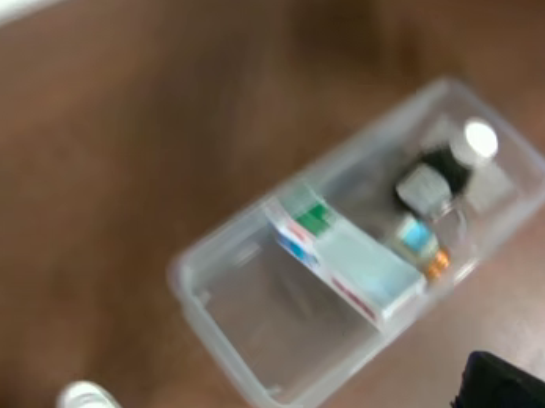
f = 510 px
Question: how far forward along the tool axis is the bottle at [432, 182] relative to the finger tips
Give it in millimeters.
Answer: Still 348 mm.

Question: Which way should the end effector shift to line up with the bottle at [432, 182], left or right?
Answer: Confirmed: right.

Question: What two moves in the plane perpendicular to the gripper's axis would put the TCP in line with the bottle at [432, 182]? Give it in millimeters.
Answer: It's 194 mm right and 114 mm down.

